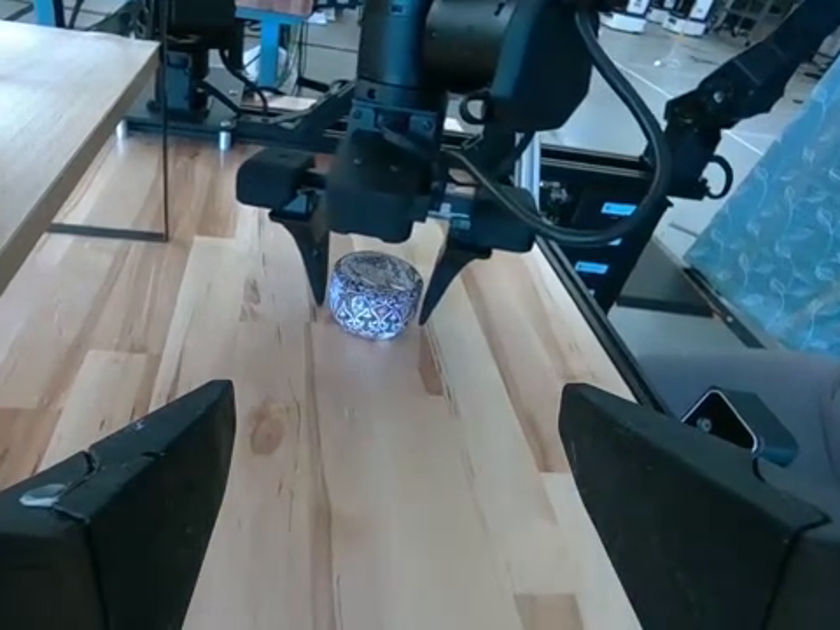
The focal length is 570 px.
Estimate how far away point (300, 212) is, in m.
0.361
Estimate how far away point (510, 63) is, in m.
0.253
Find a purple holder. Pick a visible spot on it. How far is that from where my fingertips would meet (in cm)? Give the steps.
Where the fingertips would meet: at (401, 419), depth ≈ 11.0 cm
Purple holder: at (373, 293), depth ≈ 36.9 cm
Ahead = object depth - fingertip depth = 36.9 - 11.0 = 25.9 cm
Right of the fingertips ≈ 0.6 cm
Down from the fingertips ≈ -3.7 cm
Straight-line distance = √(ahead² + right² + down²) = √(25.9² + 0.6² + (-3.7)²) = 26.2 cm
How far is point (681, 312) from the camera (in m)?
2.249
